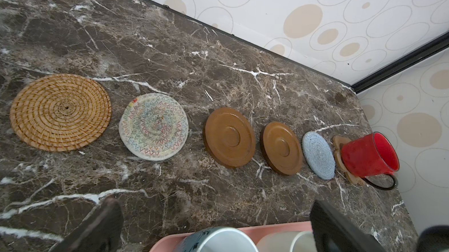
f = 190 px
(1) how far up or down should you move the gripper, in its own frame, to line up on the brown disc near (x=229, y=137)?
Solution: down 12.7 centimetres
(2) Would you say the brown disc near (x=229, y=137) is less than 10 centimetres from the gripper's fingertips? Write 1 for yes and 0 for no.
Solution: 0
